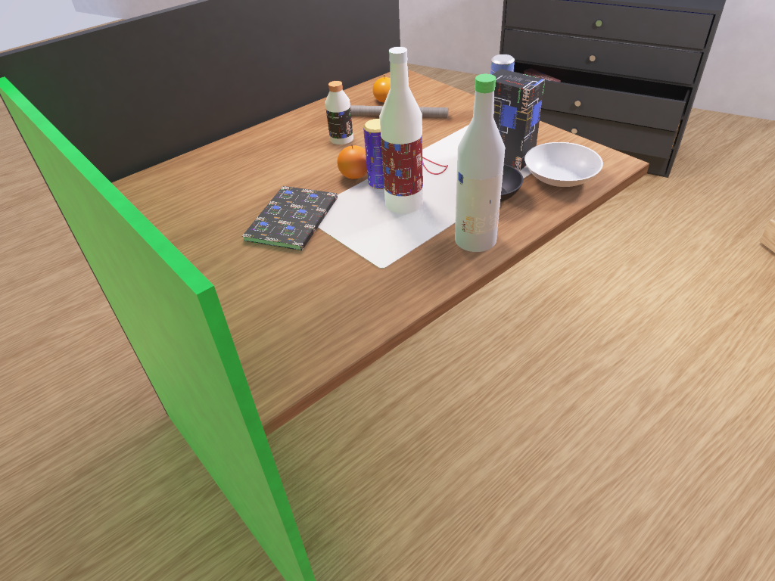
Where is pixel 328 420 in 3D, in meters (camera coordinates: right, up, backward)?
(-0.178, -0.388, -1.730)

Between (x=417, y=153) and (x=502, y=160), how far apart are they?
0.19m

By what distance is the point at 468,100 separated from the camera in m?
1.49

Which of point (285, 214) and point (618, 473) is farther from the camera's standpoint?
point (618, 473)

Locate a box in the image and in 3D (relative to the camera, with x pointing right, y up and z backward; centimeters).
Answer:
[518, 113], at (26.0, 35.2, -115.2)

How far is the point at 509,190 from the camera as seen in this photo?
1.16 metres

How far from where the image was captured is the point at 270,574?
4.617 ft

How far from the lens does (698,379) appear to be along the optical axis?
1.77 m

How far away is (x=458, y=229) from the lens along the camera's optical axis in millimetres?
1029

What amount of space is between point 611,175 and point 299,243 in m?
0.66

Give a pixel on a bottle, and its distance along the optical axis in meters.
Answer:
(401,140), 1.026 meters

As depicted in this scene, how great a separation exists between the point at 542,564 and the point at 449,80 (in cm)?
285.7

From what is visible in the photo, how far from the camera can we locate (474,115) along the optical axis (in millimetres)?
893

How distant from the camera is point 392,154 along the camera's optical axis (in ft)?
3.44

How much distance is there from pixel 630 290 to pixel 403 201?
1.28 metres

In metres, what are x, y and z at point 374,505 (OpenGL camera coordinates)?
(-0.035, -0.567, -1.523)

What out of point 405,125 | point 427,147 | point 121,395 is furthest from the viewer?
point 121,395

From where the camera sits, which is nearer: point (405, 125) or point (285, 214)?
point (405, 125)

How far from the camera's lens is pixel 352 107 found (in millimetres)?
1443
